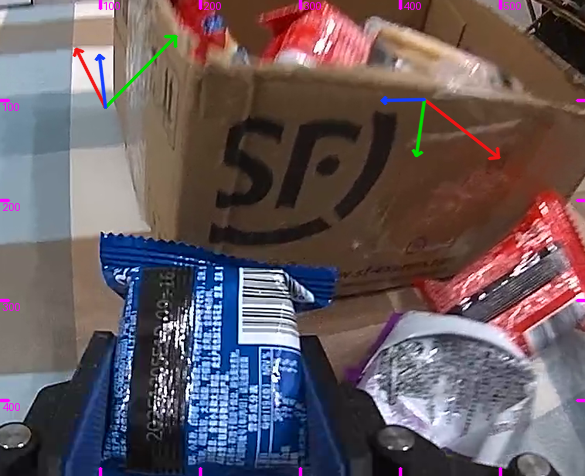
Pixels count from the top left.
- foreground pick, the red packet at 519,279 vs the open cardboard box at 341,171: the open cardboard box
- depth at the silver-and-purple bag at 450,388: 15.8 centimeters
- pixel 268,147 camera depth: 14.2 centimeters
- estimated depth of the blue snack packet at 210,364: 10.6 centimeters
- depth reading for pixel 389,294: 24.0 centimeters
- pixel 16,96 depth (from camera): 29.0 centimeters
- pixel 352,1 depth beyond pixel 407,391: 13.5 centimeters
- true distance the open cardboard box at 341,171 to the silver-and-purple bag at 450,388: 8.5 centimeters
